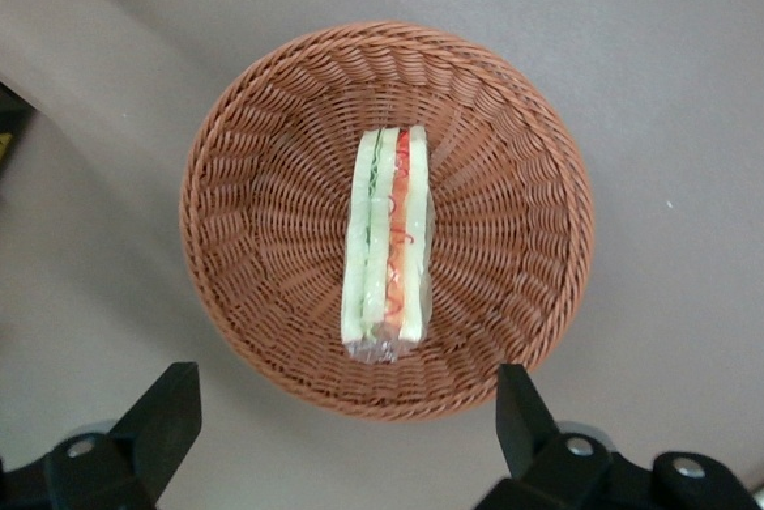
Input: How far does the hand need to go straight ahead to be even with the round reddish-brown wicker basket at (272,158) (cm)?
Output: 24.4
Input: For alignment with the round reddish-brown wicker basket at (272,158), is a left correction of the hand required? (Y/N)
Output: Y.
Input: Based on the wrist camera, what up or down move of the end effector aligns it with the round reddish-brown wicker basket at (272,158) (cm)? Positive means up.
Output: 5.1
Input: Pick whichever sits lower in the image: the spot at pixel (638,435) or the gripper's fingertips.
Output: The spot at pixel (638,435).
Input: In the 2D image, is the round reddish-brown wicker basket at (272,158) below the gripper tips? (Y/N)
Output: N.
